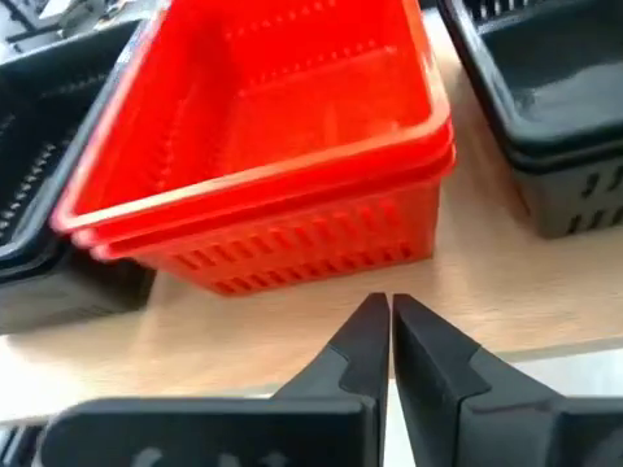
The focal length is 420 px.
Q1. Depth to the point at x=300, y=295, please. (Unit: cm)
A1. 16.5 cm

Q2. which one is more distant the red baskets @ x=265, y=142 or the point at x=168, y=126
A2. the red baskets @ x=265, y=142

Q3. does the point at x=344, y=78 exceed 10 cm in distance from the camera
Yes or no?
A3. yes

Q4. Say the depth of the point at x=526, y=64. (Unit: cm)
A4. 19.2 cm

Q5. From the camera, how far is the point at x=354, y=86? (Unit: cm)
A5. 21.9 cm

